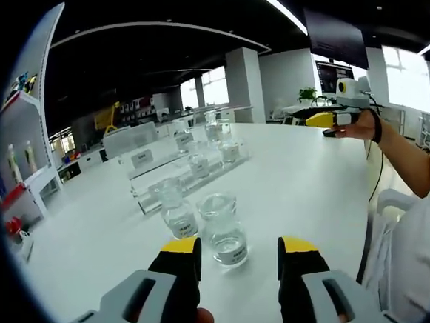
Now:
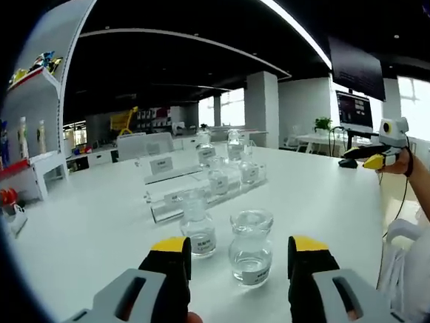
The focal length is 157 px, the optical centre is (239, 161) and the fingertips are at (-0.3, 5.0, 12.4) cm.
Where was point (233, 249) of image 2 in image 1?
[207, 233]
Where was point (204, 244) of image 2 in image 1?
[186, 229]
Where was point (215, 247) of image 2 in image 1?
[197, 230]
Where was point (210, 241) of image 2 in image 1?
[191, 225]
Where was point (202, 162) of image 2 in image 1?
[181, 148]
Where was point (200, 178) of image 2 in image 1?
[181, 165]
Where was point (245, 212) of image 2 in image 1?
[211, 196]
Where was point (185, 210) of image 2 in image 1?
[163, 200]
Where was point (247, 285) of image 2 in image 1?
[227, 265]
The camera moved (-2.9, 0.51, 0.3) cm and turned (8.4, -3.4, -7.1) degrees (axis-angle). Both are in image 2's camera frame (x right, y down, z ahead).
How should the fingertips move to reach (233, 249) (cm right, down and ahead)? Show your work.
Same point in image 1: (207, 233)
Lens distortion: too large to triangulate
Depth by eye ~ 13.6 cm
Right of the camera ~ -0.6 cm
Down from the camera ~ 8.5 cm
From the fingertips = (right, down, depth) - fingertips = (-0.6, 8.5, 13.6) - (-0.3, 5.0, 12.4) = (-0.3, 3.5, 1.2) cm
Between the fingers? no
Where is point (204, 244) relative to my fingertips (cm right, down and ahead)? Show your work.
Same point in image 1: (186, 229)
Lens distortion: too large to triangulate
Depth by eye ~ 17.6 cm
Right of the camera ~ -4.4 cm
Down from the camera ~ 10.5 cm
From the fingertips = (right, down, depth) - fingertips = (-4.4, 10.5, 17.6) - (-0.3, 5.0, 12.4) = (-4.1, 5.5, 5.2) cm
Between the fingers? no
